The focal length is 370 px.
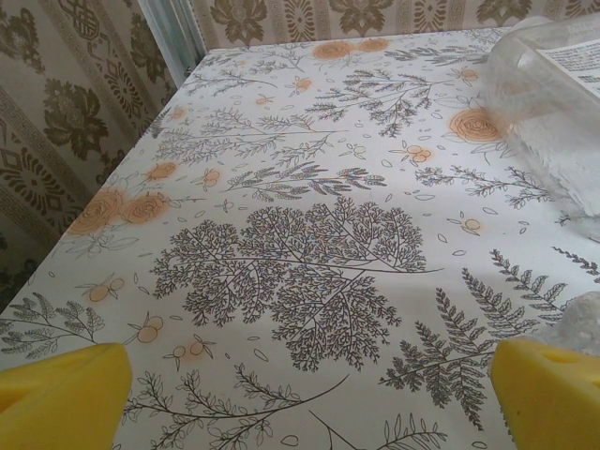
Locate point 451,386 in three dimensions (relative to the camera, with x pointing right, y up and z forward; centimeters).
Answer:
(6.1, -6.6, 14.9)

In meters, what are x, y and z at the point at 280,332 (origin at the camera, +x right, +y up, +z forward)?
(-0.011, -0.052, 0.177)

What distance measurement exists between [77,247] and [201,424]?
15.4 centimetres

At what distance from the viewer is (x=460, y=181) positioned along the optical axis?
0.728ft

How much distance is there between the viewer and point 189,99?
34.9 cm

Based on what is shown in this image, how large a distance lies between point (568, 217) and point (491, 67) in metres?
0.11

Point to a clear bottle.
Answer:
(553, 112)

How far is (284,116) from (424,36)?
0.17 m

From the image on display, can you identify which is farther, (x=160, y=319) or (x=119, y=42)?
(x=119, y=42)

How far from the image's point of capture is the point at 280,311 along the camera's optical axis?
18.5cm

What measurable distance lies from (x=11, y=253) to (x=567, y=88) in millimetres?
381

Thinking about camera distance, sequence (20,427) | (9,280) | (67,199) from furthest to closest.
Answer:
(67,199) → (9,280) → (20,427)

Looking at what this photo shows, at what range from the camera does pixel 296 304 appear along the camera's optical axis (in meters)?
0.19

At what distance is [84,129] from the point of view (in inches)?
13.31

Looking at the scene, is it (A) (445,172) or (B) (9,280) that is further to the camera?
(B) (9,280)

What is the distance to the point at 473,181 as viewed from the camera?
0.722 ft

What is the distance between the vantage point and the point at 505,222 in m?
0.20

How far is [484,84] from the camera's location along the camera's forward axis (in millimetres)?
259
